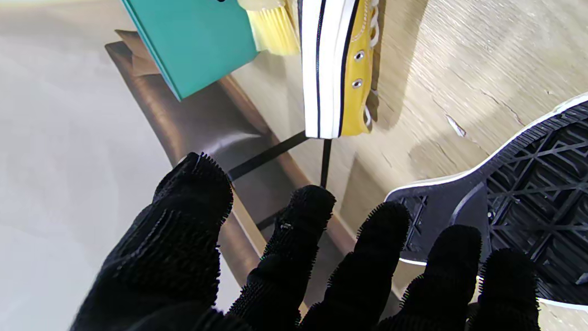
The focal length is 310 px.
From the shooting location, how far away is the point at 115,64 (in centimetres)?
64.2

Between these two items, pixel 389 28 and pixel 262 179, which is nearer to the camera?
pixel 389 28

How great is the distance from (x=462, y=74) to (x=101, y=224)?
565mm

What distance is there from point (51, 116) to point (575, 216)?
0.731m

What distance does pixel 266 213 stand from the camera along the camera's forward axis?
0.560 metres

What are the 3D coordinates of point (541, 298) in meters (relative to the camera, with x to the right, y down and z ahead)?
(0.105, 0.057, 0.123)

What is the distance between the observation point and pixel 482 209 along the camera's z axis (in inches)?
6.09

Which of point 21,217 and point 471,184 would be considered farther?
point 21,217

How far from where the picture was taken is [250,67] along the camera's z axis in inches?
22.17

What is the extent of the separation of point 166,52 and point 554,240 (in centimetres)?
42.7

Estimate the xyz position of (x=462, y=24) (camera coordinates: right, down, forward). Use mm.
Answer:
(99, -82, 175)

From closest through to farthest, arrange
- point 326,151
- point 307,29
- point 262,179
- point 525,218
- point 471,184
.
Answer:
point 525,218 → point 471,184 → point 307,29 → point 326,151 → point 262,179

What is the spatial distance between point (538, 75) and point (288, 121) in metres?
0.408

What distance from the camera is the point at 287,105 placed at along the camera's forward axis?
50.3 centimetres

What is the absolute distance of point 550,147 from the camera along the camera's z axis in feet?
0.404

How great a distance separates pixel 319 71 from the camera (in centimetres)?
23.3

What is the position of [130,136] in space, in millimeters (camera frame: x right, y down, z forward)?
(-307, -54, 590)

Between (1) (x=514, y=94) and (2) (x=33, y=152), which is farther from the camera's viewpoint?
(2) (x=33, y=152)

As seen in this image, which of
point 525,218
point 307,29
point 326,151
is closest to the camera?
point 525,218

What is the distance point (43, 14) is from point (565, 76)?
0.879 metres

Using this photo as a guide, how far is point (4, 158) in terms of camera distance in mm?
533

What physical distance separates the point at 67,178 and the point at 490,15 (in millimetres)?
635

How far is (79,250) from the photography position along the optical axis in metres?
0.503
